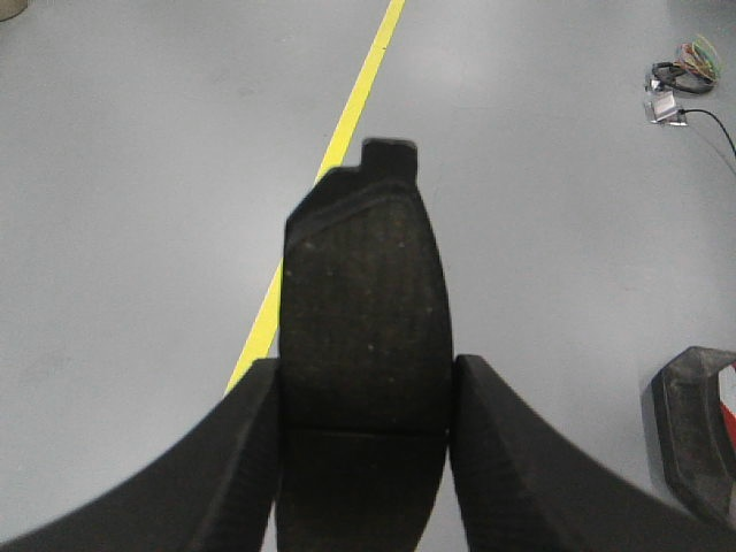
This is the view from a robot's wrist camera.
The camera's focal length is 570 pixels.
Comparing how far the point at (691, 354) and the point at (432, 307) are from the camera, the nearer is the point at (432, 307).
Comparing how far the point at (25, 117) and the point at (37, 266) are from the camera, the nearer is the point at (37, 266).
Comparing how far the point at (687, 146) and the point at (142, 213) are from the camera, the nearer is the point at (142, 213).
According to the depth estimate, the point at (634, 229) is 1.48 m from the camera.
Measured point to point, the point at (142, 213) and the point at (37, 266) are 0.26 m apart.
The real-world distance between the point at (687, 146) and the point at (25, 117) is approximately 1.97 m.
